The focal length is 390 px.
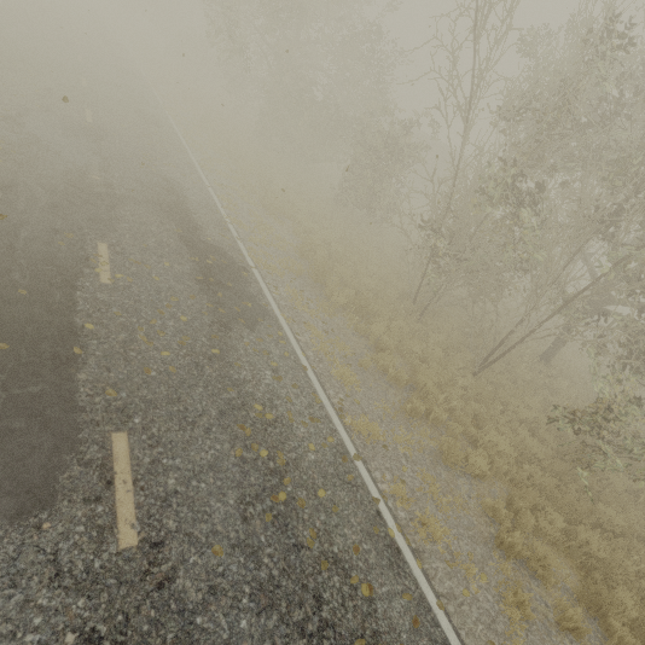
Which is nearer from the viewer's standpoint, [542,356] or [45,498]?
[45,498]

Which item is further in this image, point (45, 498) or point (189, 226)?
point (189, 226)

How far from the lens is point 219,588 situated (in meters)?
4.02

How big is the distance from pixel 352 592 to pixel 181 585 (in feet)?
6.75

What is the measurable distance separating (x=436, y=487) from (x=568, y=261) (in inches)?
302

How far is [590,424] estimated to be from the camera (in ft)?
28.4

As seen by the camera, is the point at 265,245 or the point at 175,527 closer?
the point at 175,527

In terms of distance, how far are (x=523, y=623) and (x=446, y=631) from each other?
1.70 meters

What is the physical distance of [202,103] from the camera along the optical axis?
91.0ft

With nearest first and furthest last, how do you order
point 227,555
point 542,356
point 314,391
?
point 227,555, point 314,391, point 542,356

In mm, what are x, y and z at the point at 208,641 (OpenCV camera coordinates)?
(-1103, 3109, 3613)

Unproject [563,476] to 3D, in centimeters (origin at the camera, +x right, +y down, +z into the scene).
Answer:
(589, 377, 894)

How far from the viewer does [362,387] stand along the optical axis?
8769mm

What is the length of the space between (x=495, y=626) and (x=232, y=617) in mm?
3979

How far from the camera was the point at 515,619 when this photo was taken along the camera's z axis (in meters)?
5.41

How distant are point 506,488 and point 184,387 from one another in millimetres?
7094

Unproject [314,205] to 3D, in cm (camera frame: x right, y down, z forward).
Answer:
(-31, -527, 1810)

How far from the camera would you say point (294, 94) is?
23.7 meters

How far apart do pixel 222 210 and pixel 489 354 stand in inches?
394

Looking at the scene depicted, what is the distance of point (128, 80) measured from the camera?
2267cm

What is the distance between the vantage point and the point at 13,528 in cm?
377

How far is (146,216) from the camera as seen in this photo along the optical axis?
1033 cm

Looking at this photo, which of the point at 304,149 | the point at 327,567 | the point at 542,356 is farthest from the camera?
the point at 304,149
